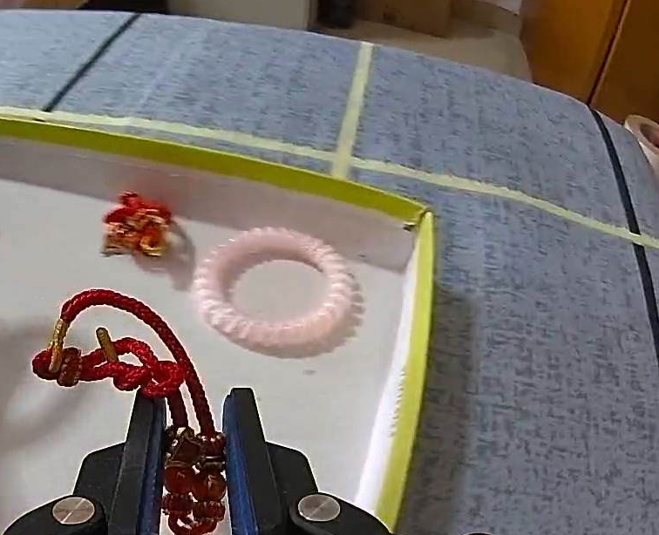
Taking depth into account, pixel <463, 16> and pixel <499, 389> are 167.4 cm apart.
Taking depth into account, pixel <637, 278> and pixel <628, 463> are 9.2 cm apart.
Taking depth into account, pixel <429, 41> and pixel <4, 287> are 148.3 cm apart.
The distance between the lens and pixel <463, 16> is 157.0 cm.
